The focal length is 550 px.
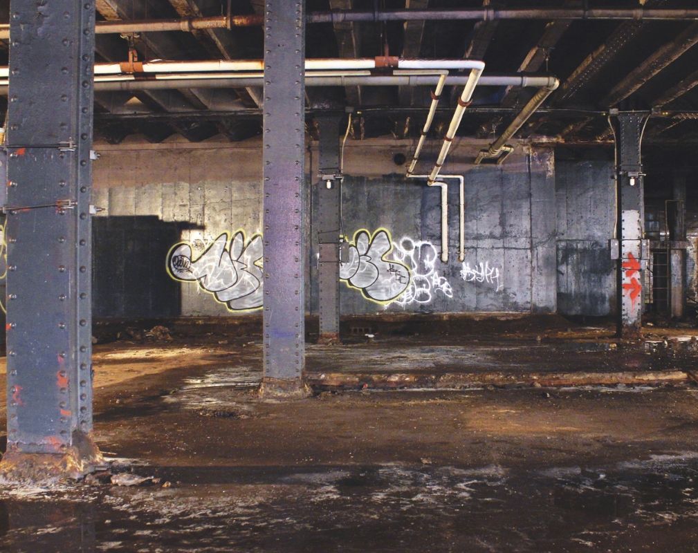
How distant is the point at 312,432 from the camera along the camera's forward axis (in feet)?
18.0

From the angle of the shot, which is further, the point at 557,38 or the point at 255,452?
the point at 557,38

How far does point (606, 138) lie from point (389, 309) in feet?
25.9

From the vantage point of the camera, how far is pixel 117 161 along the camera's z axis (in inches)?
659

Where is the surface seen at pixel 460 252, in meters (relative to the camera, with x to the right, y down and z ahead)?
(3.30, -0.71, 16.33)

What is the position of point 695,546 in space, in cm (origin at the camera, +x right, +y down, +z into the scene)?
(194, 151, 309)

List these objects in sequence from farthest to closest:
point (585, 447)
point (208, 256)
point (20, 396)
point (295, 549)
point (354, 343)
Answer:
point (208, 256) → point (354, 343) → point (585, 447) → point (20, 396) → point (295, 549)

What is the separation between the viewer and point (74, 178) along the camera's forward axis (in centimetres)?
428

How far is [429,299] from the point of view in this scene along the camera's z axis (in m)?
16.3

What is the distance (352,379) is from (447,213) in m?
9.29

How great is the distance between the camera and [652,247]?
20500 mm

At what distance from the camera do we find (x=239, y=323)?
16188 millimetres

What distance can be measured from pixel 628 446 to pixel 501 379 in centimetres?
313

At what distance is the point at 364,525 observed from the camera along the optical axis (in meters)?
3.36

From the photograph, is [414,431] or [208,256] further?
[208,256]

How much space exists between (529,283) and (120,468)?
14145 millimetres

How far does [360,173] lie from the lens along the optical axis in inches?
647

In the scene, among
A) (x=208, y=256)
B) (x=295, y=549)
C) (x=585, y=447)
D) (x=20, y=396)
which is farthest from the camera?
(x=208, y=256)

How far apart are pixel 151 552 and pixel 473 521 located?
6.22ft

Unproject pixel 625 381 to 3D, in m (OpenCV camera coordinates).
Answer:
(4.05, 1.54, 8.08)

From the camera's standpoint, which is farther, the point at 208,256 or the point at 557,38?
the point at 208,256

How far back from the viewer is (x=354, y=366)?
928cm

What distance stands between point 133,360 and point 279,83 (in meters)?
6.62
